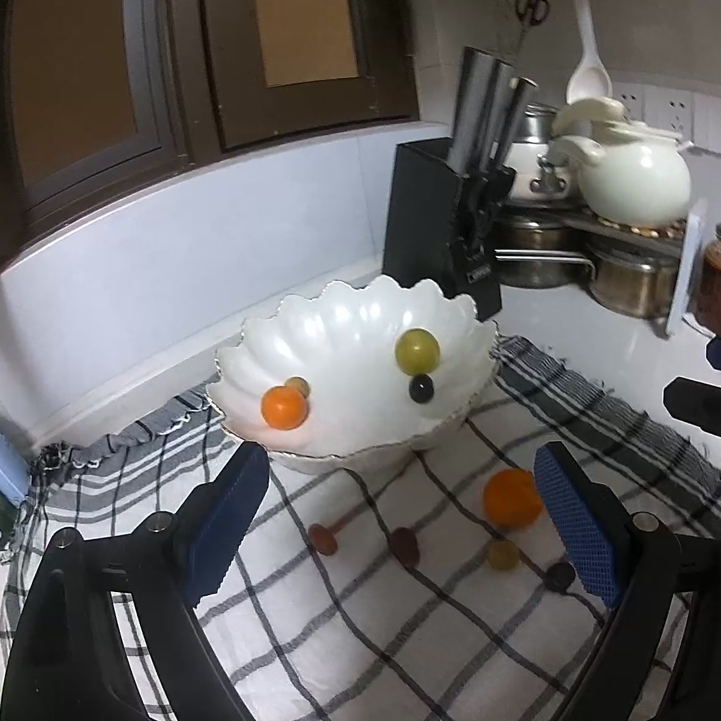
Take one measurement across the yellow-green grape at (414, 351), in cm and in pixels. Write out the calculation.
Physical span ≈ 4.4 cm
Edges: (395, 351), (439, 351)
Span in the image = 439 - 395 = 44 px
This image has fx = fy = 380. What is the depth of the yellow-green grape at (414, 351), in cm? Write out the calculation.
Distance = focal length · physical span / span in the image = 380 · 4.4 / 44 = 38.0 cm
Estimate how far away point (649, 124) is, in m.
0.41
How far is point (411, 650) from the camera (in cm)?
17.6
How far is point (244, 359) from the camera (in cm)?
38.2
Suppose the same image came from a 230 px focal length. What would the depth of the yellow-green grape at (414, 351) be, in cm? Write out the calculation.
Distance = focal length · physical span / span in the image = 230 · 4.4 / 44 = 23.0 cm
